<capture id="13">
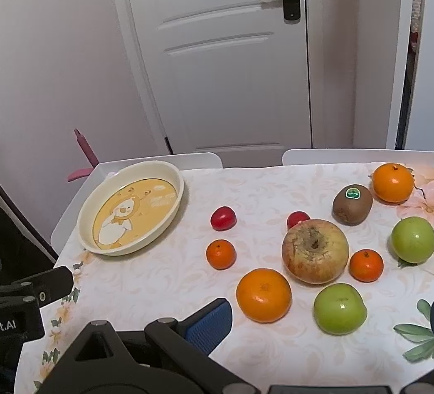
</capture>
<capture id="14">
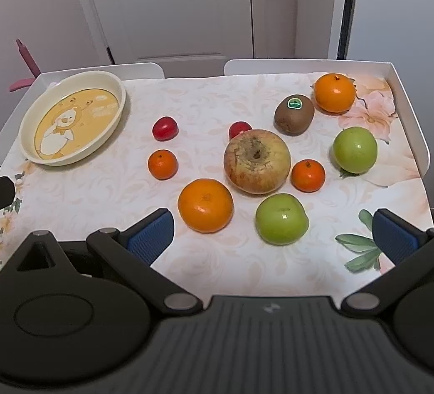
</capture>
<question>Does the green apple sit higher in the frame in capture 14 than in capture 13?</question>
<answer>yes</answer>
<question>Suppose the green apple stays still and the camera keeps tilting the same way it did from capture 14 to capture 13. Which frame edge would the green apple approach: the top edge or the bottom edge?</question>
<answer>the bottom edge</answer>
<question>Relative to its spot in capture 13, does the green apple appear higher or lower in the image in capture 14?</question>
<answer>higher</answer>
